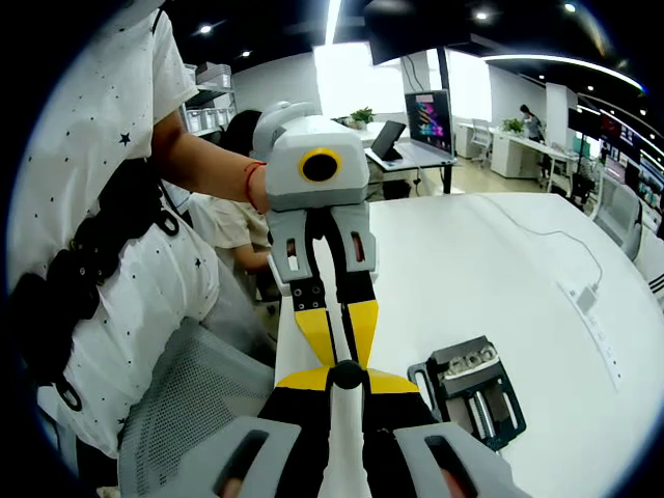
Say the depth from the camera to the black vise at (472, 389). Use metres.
Close to 0.185 metres.

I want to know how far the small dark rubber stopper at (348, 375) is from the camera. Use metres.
0.116 metres or so.

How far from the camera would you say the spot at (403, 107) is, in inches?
Around 127.6 inches.

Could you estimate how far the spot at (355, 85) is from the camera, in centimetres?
299.8 centimetres or so.

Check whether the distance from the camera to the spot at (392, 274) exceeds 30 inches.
no

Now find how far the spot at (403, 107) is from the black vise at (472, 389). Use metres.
Roughly 4.431 metres.

